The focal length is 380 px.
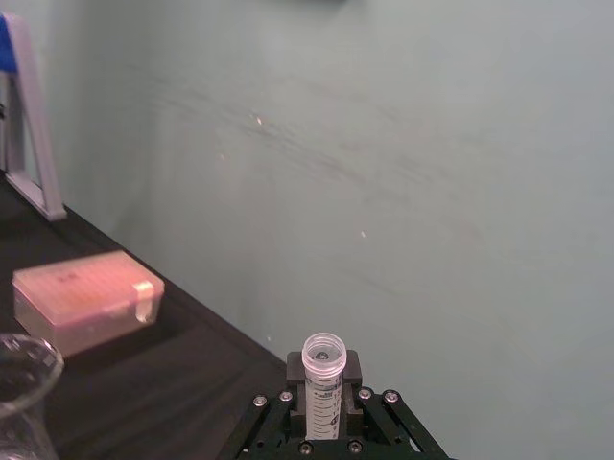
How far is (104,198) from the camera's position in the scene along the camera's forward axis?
112.8 cm

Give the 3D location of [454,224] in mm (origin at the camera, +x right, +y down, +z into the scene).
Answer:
(250, -10, 635)

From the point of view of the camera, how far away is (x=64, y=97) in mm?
1134

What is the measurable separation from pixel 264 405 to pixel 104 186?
1163mm

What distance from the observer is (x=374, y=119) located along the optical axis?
2.214ft

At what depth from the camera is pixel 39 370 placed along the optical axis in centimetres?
16.9

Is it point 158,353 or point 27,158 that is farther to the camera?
point 27,158

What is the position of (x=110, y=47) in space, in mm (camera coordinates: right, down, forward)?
(-515, -485, 990)

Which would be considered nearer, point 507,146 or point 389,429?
point 389,429

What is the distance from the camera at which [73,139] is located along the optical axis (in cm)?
115.2

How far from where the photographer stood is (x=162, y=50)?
2.956 feet

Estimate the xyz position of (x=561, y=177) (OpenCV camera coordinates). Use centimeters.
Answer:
(37.1, -7.7, 54.3)

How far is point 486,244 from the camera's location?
24.11 inches

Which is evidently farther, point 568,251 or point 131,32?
point 131,32

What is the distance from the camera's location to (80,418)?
1.015 feet

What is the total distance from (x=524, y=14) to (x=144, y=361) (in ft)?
2.196

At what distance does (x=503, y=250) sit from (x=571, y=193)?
4.93 inches

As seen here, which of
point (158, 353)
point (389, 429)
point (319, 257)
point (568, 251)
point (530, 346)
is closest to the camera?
point (389, 429)

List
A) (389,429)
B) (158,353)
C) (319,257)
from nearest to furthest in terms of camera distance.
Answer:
(389,429) < (158,353) < (319,257)

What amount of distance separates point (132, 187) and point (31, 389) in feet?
3.186

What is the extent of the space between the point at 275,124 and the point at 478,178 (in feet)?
1.330

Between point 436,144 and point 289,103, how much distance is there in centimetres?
30.2

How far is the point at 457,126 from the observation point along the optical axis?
1.989 feet
